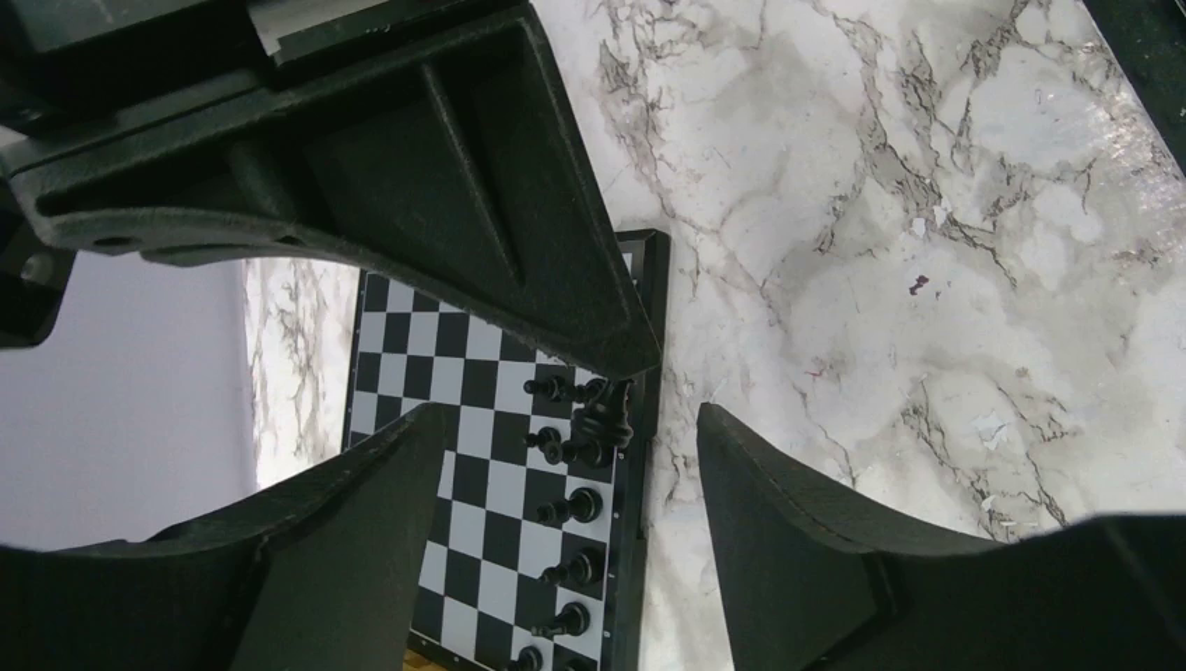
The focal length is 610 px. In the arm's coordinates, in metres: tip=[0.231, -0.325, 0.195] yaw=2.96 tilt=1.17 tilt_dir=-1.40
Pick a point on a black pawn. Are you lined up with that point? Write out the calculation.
Black pawn: at (578, 509)
Where the gripper would land if lowered vertically: (816, 433)
Gap right in the image: about -0.122 m
Gap up in the image: about -0.040 m
Image right, in the arm's axes = (cos(yaw), sin(yaw)) = (cos(2.96), sin(2.96)) = (-0.984, 0.181)
Image up, in the arm's axes = (-sin(yaw), cos(yaw)) = (-0.181, -0.984)
Move = gap right * image right + gap up * image up = -0.122 * (-0.984, 0.181) + (-0.040) * (-0.181, -0.984) = (0.127, 0.017) m
Goal = tip + move = (0.231, -0.325) + (0.127, 0.017) = (0.358, -0.308) m
Distance to move = sqrt(0.127^2 + 0.017^2) = 0.128 m
Lined up (within 0.02 m)? 0.128 >= 0.02, so no
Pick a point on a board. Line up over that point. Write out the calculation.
Board: at (434, 355)
Where the gripper would land if lowered vertically: (816, 433)
Gap right in the image: about -0.256 m
Gap up in the image: about 0.058 m
Image right, in the arm's axes = (cos(yaw), sin(yaw)) = (cos(2.96), sin(2.96)) = (-0.984, 0.181)
Image up, in the arm's axes = (-sin(yaw), cos(yaw)) = (-0.181, -0.984)
Move = gap right * image right + gap up * image up = -0.256 * (-0.984, 0.181) + 0.058 * (-0.181, -0.984) = (0.241, -0.103) m
Goal = tip + move = (0.231, -0.325) + (0.241, -0.103) = (0.472, -0.428) m
Distance to move = sqrt(0.241^2 + (-0.103)^2) = 0.262 m
Lined up before the move (within 0.02 m)? 0.262 >= 0.02, so no
